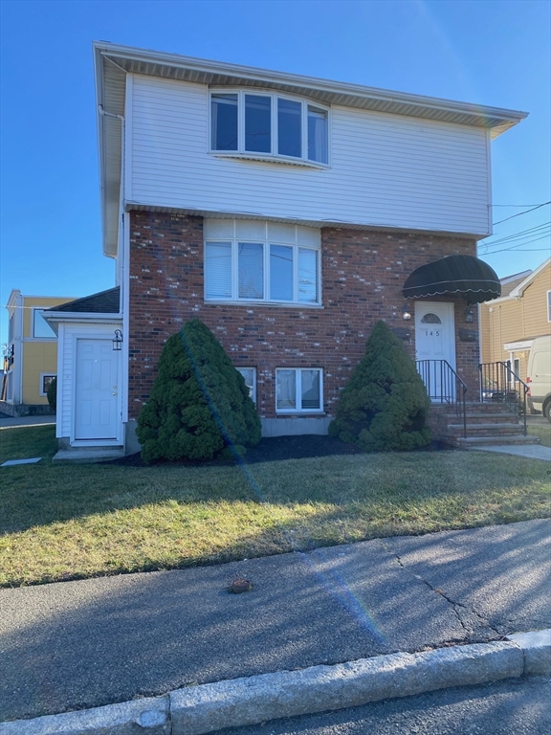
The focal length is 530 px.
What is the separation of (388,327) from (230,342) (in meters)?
3.40

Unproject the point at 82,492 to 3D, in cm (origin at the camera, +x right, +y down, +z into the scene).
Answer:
(-244, 158, 670)

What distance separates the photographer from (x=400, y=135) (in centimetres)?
1160

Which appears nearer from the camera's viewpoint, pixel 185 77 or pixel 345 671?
pixel 345 671

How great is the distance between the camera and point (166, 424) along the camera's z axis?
28.8 ft

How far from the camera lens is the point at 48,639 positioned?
3.19 metres

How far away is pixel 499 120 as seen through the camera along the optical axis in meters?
11.9

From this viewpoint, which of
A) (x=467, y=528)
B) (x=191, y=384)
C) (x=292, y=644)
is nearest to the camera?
(x=292, y=644)

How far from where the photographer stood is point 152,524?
516 centimetres

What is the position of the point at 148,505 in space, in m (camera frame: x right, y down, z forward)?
(-1.40, 1.53, 5.86)

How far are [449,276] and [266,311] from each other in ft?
12.4

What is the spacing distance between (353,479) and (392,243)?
661 cm

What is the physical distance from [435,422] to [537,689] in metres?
7.80

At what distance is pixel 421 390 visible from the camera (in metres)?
9.98

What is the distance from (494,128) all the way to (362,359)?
256 inches

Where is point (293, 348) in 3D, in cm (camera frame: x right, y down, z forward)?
(37, -39, 1106)

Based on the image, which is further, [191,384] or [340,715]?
[191,384]

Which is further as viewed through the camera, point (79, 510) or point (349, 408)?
point (349, 408)

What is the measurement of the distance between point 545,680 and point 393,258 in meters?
9.80

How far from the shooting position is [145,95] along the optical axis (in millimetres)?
10070

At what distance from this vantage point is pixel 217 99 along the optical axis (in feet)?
34.8

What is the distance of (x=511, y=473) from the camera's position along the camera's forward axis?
7363 millimetres

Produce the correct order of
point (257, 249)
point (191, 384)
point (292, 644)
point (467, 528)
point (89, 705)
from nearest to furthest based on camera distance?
point (89, 705) < point (292, 644) < point (467, 528) < point (191, 384) < point (257, 249)
